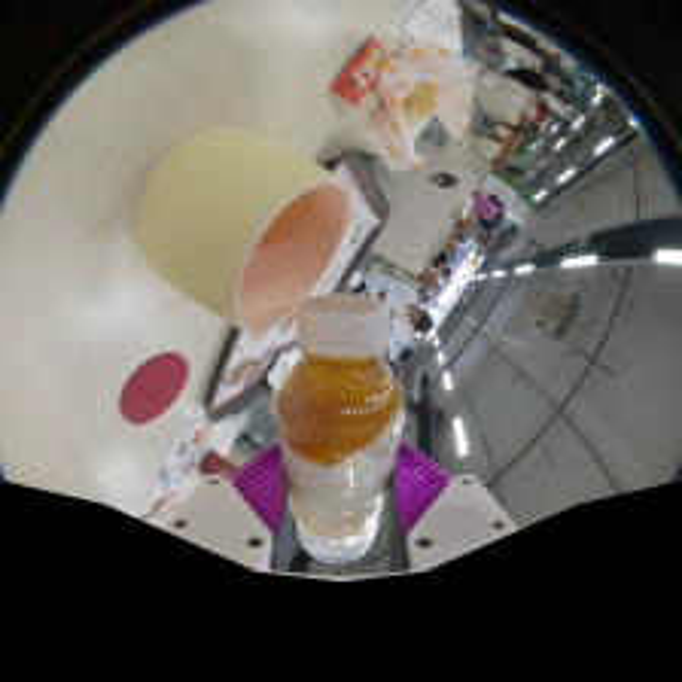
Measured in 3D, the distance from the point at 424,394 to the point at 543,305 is 14.8 feet.
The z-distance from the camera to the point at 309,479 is 0.3 feet.
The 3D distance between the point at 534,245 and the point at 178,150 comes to 25.5 feet.
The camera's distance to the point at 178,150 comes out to 0.3 feet.
